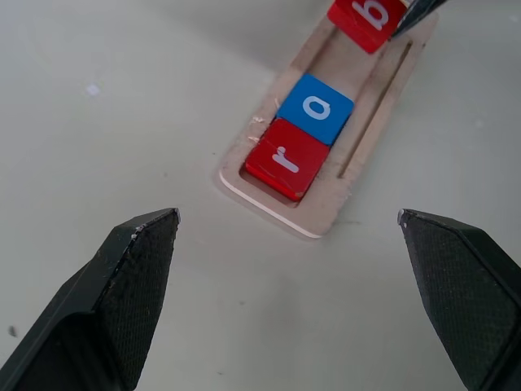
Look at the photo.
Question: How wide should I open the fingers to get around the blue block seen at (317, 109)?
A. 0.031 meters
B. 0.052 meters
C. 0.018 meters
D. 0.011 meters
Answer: A.

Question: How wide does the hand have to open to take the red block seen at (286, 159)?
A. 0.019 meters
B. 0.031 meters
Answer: B.

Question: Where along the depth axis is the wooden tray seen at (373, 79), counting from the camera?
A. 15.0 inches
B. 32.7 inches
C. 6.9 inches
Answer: C.

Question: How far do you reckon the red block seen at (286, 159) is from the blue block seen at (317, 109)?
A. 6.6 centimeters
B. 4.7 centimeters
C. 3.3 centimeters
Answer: C.

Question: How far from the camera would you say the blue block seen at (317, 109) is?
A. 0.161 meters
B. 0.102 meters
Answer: A.

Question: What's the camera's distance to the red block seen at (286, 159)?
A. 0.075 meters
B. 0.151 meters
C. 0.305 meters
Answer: B.

